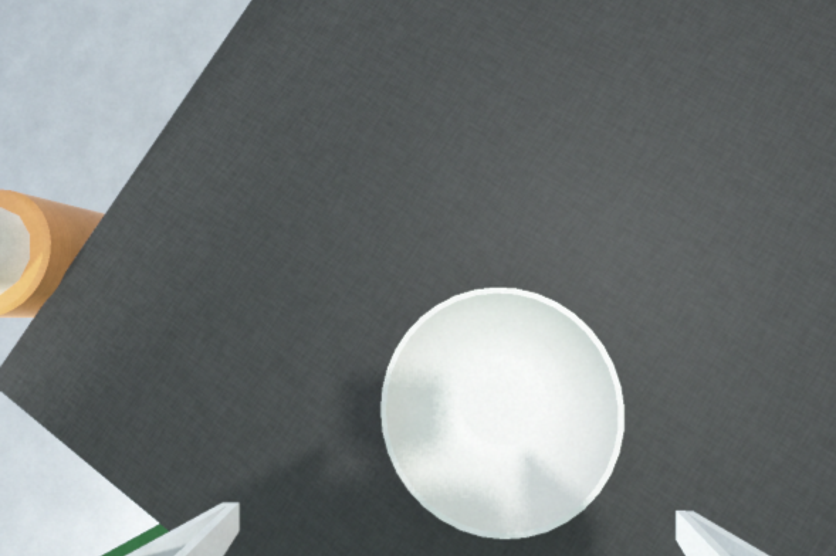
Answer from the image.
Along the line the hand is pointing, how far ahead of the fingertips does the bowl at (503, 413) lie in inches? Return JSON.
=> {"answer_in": 9.4}
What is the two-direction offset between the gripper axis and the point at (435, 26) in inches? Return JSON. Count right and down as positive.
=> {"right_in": -0.7, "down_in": -8.2}
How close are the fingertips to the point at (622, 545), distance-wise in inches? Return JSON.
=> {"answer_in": 10.7}
